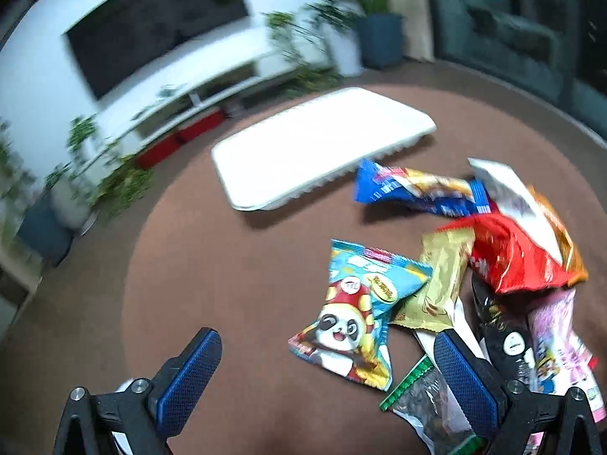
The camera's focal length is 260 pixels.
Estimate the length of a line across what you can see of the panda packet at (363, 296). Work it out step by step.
Physical size ≈ 11.5 cm
Endpoints: (335, 373), (381, 249)
Apparent size = √((381 − 335)² + (373 − 249)²) = 132 px
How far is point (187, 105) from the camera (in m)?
1.484
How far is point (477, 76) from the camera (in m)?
1.900
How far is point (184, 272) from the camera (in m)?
0.327
